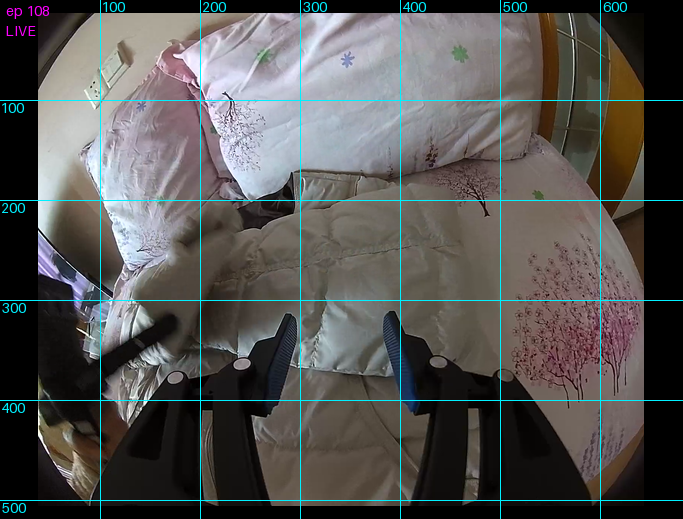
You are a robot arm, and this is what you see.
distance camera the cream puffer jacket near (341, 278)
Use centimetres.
19.2
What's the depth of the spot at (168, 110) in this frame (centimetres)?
26.6
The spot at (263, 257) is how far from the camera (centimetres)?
22.1
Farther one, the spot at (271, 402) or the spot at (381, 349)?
spot at (381, 349)
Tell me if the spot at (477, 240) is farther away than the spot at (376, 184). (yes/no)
No.
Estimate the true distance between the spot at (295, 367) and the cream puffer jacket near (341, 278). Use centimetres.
8.5
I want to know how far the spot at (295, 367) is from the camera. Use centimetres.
18.0
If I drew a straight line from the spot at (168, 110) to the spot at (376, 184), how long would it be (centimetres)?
40.1
